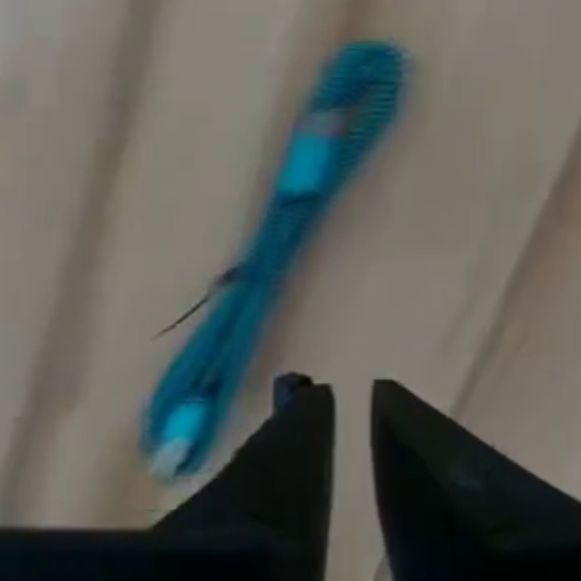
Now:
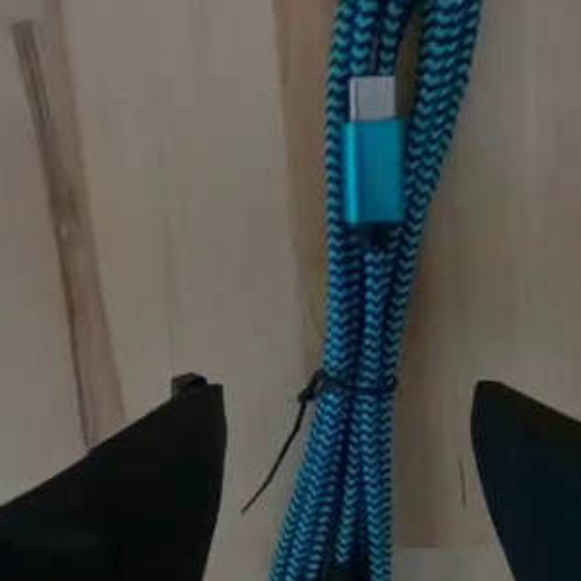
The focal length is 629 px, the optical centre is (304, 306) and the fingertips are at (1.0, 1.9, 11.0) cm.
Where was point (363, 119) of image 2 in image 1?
[314, 132]
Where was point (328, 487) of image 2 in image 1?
[212, 342]
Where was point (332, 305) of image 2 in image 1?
[254, 228]
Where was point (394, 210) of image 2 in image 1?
[316, 186]
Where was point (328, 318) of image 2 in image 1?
[249, 235]
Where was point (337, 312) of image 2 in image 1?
[255, 233]
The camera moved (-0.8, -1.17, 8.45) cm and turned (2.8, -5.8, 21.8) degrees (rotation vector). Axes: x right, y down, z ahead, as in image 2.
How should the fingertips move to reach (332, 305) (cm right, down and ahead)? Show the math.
In image 1: (254, 228)
Lens distortion: small
With the camera's turn undone = (254, 228) rotated by (-2.8, 5.8, -21.8) degrees = (297, 271)
Disparity in x = 297 − 332 = -35 px
Pixels from centre = 297 − 304 = -7 px
Depth = (focal length × move right − pixels from centre × move ahead) / disparity = (629 × (-0.8) − (-7) × 8.45) / (-35) = (-503.2 − (-59.15)) / (-35) = -444.05 / (-35) = 12.7 cm
Right of the camera = (x − centre x) × depth / focal length = (332 − 304) × 12.7 / 629 = 0.6 cm
Down from the camera = (y − centre y) × depth / focal length = (305 − 306) × 12.7 / 629 = 0.0 cm
Offset = (right, down, depth) − fingertips = (0.6, 0.0, 12.7) − (1.0, 1.9, 11.0) = (-0.4, -1.9, 1.7) cm
Between the fingers? no
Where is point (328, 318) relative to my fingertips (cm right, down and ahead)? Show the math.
In image 1: (249, 235)
Lens distortion: small
With the camera's turn undone = (249, 235) rotated by (-2.8, 5.8, -21.8) degrees = (295, 279)
Disparity in y = 279 − 318 = -39 px
Pixels from centre = 279 − 306 = -27 px
Depth = (focal length × move down − pixels from centre × move ahead) / disparity = (629 × (-1.17) − (-27) × 8.45) / (-39) = (-735.93 − (-228.15)) / (-39) = -507.78 / (-39) = 13.0 cm
Right of the camera = (x − centre x) × depth / focal length = (328 − 304) × 13.0 / 629 = 0.5 cm
Down from the camera = (y − centre y) × depth / focal length = (318 − 306) × 13.0 / 629 = 0.2 cm
Offset = (right, down, depth) − fingertips = (0.5, 0.2, 13.0) − (1.0, 1.9, 11.0) = (-0.5, -1.7, 2.0) cm
Between the fingers? no
